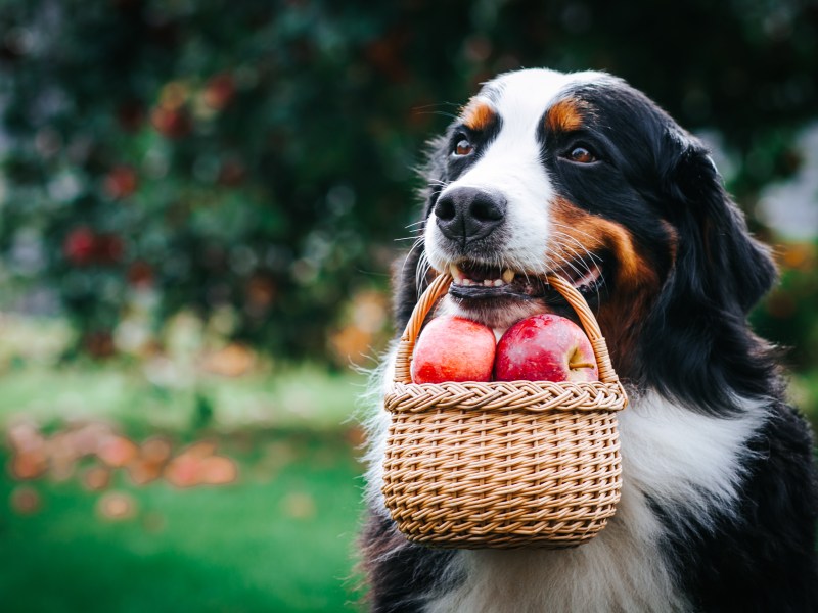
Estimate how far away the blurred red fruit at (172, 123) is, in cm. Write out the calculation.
Edge pixels: (151, 121), (189, 121)
Actual size ≈ 24.5 cm
Apparent size = 189 - 151 = 38 px
Focal length ≈ 880 px
Distance from the camera = focal length * actual size / apparent size = 880 * 24.5 / 38 = 567.4 cm
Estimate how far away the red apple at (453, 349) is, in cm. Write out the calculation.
Edge pixels: (413, 348), (496, 348)
Actual size ≈ 20.6 cm
Apparent size = 496 - 413 = 83 px
Distance from the camera = focal length * actual size / apparent size = 880 * 20.6 / 83 = 218.4 cm
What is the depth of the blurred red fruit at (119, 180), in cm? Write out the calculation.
Edge pixels: (120, 166), (120, 197)
Actual size ≈ 21.7 cm
Apparent size = 197 - 166 = 31 px
Distance from the camera = focal length * actual size / apparent size = 880 * 21.7 / 31 = 616.0 cm
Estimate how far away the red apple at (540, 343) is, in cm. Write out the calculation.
Edge pixels: (496, 350), (593, 350)
Actual size ≈ 24.2 cm
Apparent size = 593 - 496 = 97 px
Distance from the camera = focal length * actual size / apparent size = 880 * 24.2 / 97 = 219.5 cm
